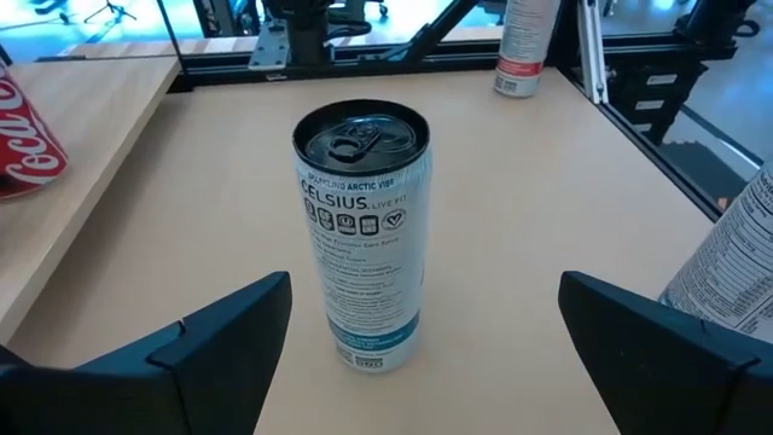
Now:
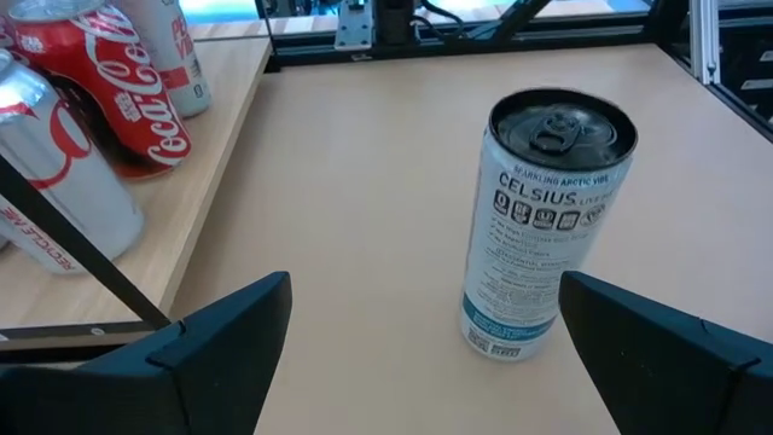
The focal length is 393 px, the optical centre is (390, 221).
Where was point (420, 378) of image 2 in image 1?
[286, 395]
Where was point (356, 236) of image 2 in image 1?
[244, 253]
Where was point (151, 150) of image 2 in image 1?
[10, 168]
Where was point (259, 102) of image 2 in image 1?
[165, 121]
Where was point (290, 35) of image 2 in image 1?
[204, 55]
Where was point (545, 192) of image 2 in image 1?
[336, 197]
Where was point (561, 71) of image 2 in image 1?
[468, 91]
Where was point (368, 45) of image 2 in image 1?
[283, 65]
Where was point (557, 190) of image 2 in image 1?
[346, 195]
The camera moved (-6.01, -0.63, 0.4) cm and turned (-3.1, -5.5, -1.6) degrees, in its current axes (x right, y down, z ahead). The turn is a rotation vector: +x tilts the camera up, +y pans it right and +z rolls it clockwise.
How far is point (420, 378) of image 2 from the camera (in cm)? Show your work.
Match in image 1: (286, 395)
Lens distortion: small
Without the rotation = (286, 395) rotated by (3.1, 5.5, 1.6) degrees = (323, 365)
Shift in x = 323 - 420 = -97 px
Pixels from centre = 323 - 390 = -67 px
Depth = (focal length * move right - pixels from centre * move ahead) / shift = (393 * (-6.01) - (-67) * 0.4) / (-97) = (-2361.93 - (-26.8)) / (-97) = -2335.13 / (-97) = 24.1 cm
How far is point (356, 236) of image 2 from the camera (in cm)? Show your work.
Match in image 1: (244, 253)
Lens distortion: small
Without the rotation = (244, 253) rotated by (3.1, 5.5, 1.6) degrees = (285, 228)
Shift in x = 285 - 356 = -71 px
Pixels from centre = 285 - 390 = -105 px
Depth = (focal length * move right - pixels from centre * move ahead) / shift = (393 * (-6.01) - (-105) * 0.4) / (-71) = (-2361.93 - (-42)) / (-71) = -2319.93 / (-71) = 32.7 cm
